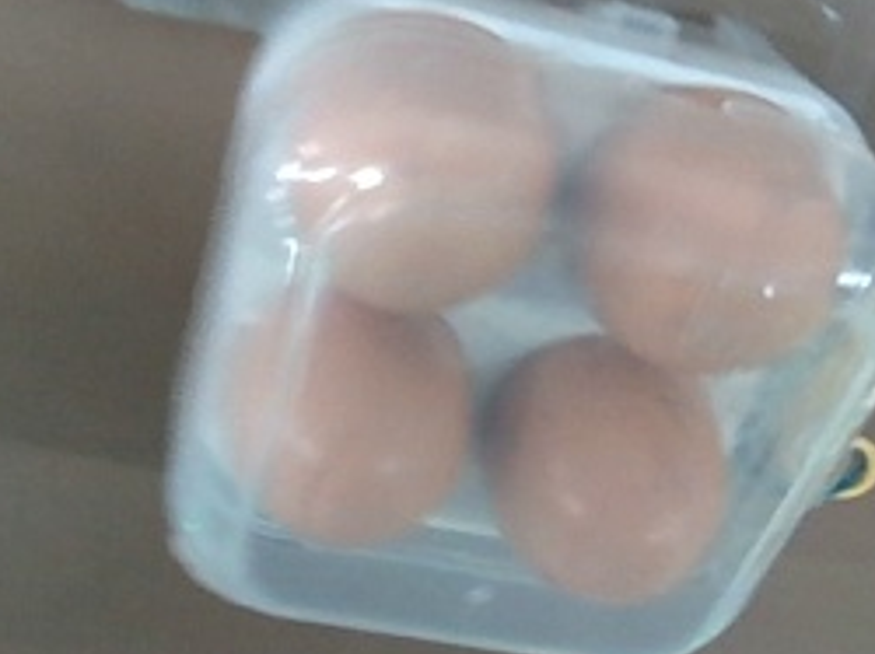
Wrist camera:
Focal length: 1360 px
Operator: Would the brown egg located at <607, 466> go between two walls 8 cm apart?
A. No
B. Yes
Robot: B. Yes
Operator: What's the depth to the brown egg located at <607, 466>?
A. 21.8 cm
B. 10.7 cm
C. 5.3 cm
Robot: A. 21.8 cm
